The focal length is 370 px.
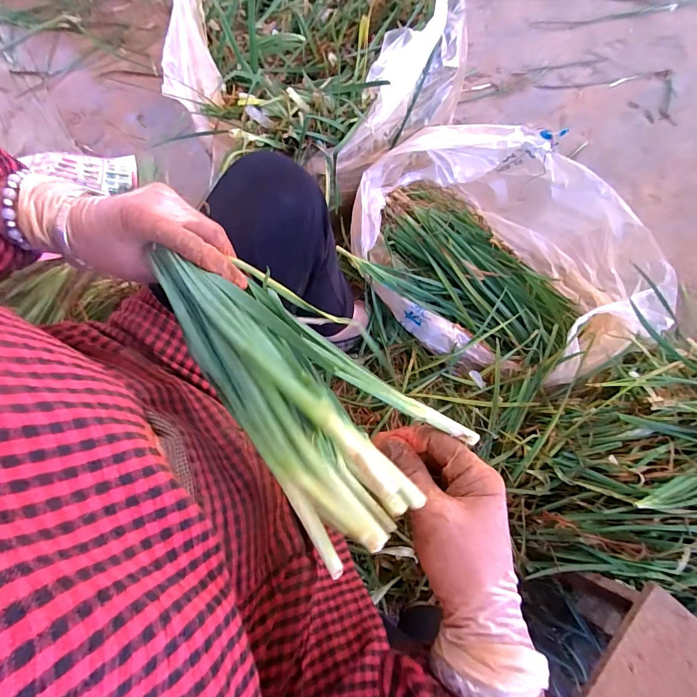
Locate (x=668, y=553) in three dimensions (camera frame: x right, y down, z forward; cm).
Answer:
(42.9, 27.3, 49.7)

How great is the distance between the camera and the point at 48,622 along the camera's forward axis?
0.113 metres

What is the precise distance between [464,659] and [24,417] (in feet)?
0.799

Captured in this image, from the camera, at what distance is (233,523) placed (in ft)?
0.879

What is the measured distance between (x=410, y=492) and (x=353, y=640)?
0.237 meters

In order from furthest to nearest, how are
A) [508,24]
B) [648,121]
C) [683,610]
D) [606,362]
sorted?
[508,24] > [648,121] > [606,362] > [683,610]

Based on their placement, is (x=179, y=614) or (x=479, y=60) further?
(x=479, y=60)

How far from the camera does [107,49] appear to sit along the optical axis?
43.86 inches

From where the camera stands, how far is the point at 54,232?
0.294 meters

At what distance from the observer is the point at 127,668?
130mm

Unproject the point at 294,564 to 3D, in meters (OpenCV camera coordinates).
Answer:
(-0.045, 0.183, 0.314)

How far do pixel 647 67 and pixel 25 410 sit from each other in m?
1.617

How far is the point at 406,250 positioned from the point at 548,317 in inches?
12.94

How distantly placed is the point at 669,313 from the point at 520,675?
2.460ft

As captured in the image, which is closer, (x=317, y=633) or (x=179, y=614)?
(x=179, y=614)

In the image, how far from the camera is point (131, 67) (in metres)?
1.085

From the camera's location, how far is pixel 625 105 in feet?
3.489

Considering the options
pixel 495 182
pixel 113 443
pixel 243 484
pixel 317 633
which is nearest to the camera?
pixel 113 443

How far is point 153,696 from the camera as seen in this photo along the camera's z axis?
138 mm

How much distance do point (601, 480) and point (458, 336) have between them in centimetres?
31.3

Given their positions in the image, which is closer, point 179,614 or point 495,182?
point 179,614

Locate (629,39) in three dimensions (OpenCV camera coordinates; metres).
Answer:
(0.840, -0.926, 1.120)

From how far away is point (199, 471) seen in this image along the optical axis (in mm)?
264
